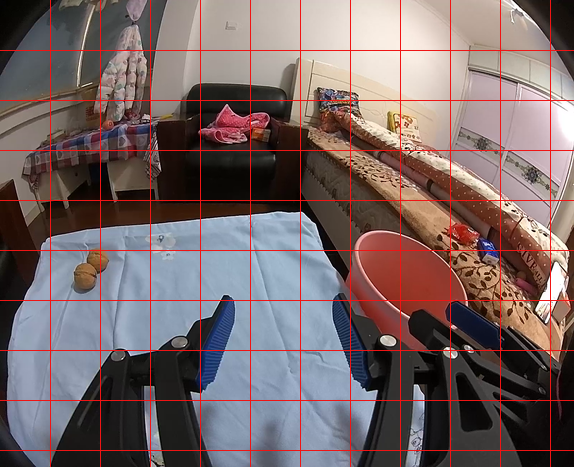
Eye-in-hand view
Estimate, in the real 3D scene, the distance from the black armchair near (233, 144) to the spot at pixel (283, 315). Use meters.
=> About 1.278 m.
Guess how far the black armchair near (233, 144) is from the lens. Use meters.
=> About 1.268 m.
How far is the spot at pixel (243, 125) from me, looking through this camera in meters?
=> About 1.356 m.
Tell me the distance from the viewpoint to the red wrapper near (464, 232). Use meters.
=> About 0.442 m.
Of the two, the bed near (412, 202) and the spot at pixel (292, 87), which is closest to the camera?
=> The bed near (412, 202).
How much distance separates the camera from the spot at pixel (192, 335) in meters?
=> About 0.082 m.
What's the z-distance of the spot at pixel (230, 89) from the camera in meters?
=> About 1.359 m.
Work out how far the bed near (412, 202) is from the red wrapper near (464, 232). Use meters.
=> About 0.218 m.
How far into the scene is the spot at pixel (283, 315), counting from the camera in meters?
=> About 0.253 m.
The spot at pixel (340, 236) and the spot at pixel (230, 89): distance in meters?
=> About 1.384 m.
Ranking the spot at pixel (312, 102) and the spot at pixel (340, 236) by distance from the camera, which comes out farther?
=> The spot at pixel (312, 102).
